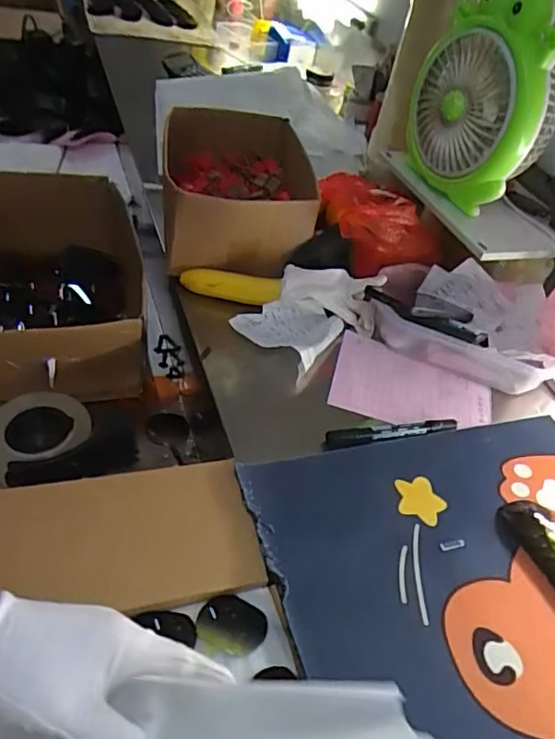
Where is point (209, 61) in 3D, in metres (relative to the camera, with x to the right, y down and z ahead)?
(-0.204, -0.929, 1.711)

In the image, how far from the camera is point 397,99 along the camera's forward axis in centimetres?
107.0

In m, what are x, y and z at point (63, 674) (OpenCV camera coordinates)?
(-0.114, 0.163, 0.303)

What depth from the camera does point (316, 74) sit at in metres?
1.494

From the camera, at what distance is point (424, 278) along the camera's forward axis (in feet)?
2.691

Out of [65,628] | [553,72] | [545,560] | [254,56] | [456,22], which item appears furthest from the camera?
[254,56]

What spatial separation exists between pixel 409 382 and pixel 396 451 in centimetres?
11.5

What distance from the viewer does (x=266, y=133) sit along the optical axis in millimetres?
1013

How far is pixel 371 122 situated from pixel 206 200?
27.07 inches

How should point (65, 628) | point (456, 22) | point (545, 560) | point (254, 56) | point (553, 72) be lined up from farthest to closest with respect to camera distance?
point (254, 56) > point (456, 22) > point (553, 72) > point (545, 560) > point (65, 628)

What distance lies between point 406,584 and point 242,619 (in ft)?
0.509

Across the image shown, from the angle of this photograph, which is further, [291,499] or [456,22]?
[456,22]

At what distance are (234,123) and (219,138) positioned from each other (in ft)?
0.127

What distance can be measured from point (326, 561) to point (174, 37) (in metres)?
1.655

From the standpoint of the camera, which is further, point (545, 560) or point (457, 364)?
point (457, 364)

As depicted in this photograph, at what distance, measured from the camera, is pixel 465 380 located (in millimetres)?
760

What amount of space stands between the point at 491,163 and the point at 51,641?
0.730 metres

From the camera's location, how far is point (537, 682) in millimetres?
482

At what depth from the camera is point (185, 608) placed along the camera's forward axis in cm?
49.6

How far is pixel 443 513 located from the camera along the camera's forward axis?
23.45 inches

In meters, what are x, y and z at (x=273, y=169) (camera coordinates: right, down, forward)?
(-0.007, -0.356, 1.008)

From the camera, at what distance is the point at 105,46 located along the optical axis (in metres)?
1.566

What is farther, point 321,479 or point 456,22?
point 456,22
